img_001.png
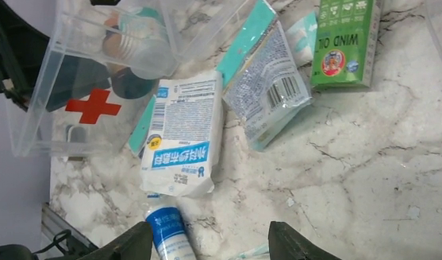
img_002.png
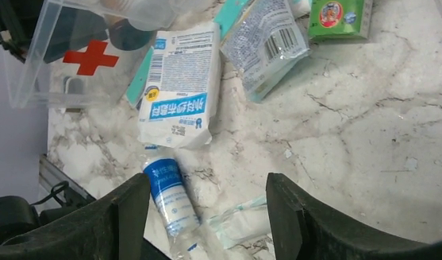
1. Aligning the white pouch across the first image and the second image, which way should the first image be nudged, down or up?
up
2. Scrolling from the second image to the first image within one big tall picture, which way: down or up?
up
